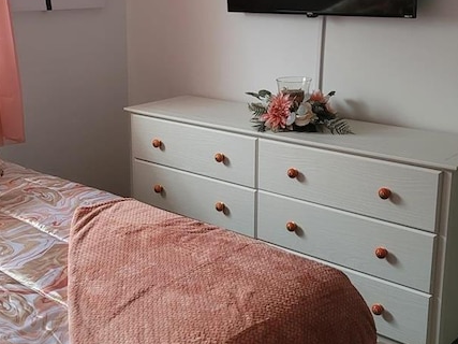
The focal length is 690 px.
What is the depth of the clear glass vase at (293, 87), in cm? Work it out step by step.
Edge pixels: (277, 88), (310, 88)
True size: about 14.3 cm
Size in pixels = 310 - 277 = 33 px
Distance = focal length * true size / size in pixels = 690 * 14.3 / 33 = 299.0 cm
